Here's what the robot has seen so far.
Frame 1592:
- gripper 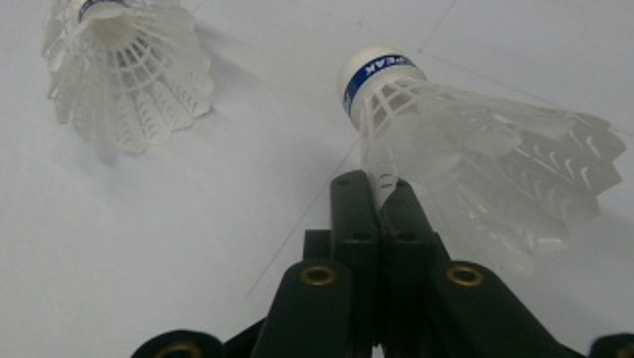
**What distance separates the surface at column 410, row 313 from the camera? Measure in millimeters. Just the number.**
79

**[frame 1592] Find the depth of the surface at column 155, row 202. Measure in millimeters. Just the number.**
189

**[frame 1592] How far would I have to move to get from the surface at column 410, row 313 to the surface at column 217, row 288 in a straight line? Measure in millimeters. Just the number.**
107

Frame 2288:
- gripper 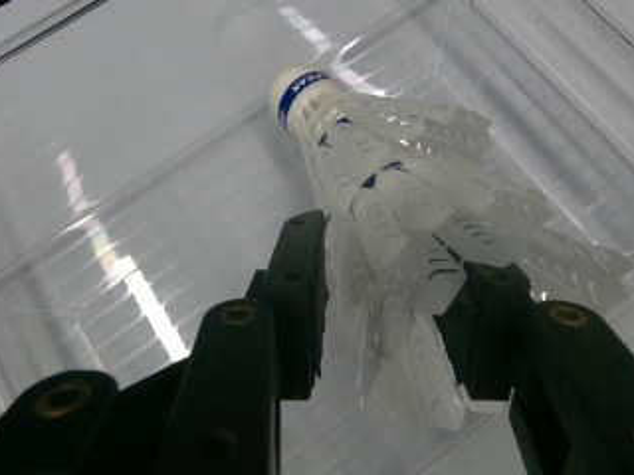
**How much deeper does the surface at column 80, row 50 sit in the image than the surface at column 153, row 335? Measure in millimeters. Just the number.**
39

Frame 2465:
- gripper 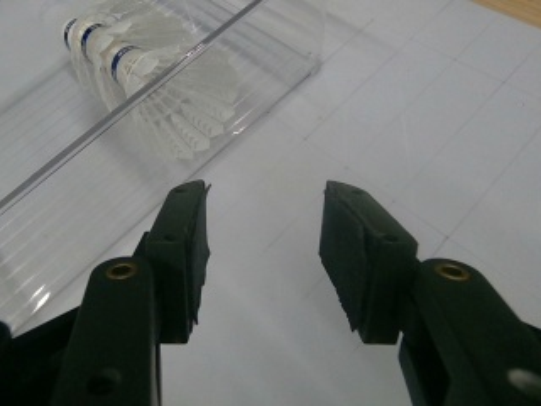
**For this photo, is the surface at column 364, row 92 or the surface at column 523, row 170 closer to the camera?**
surface at column 523, row 170

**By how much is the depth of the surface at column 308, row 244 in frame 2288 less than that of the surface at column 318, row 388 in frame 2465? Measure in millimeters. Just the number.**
70

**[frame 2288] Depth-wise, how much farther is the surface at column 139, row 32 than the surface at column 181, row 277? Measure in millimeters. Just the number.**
33

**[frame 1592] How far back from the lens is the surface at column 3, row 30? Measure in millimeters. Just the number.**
253

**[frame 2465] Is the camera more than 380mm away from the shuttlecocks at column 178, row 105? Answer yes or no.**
no

